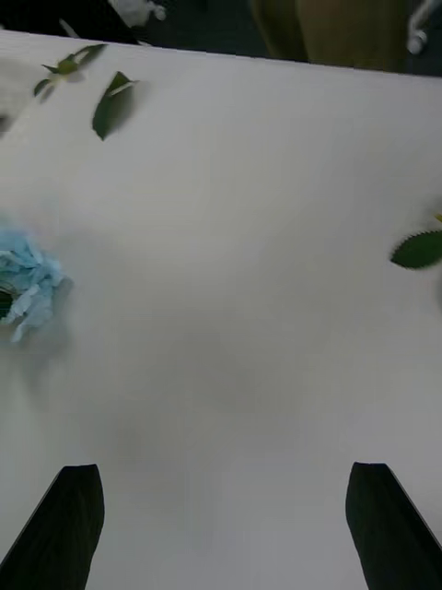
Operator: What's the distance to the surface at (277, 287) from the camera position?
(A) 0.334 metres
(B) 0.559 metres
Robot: (A) 0.334 metres
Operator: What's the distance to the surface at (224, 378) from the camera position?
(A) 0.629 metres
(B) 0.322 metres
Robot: (B) 0.322 metres
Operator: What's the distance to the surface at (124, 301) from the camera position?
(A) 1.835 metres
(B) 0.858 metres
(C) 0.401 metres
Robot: (C) 0.401 metres
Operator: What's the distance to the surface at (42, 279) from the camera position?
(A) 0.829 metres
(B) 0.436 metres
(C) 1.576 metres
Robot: (B) 0.436 metres
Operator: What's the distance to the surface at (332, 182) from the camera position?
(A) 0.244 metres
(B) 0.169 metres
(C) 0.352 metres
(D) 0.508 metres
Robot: (C) 0.352 metres
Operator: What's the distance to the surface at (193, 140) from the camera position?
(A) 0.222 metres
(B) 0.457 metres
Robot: (B) 0.457 metres
